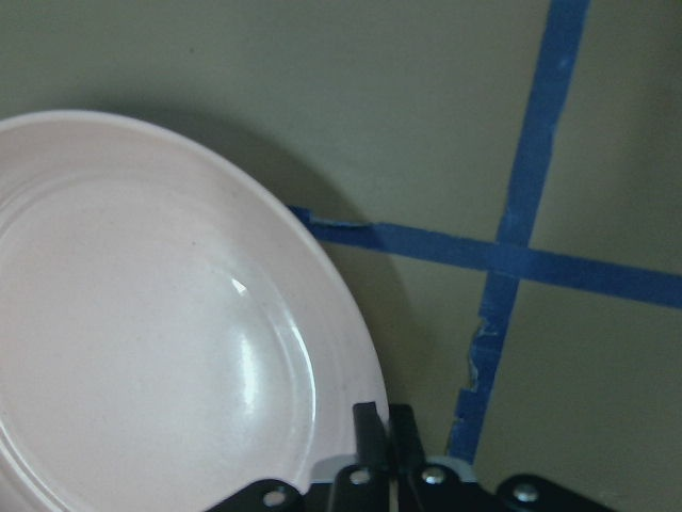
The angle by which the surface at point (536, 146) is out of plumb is 90°.
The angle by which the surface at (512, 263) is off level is 0°.
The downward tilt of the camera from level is 71°.
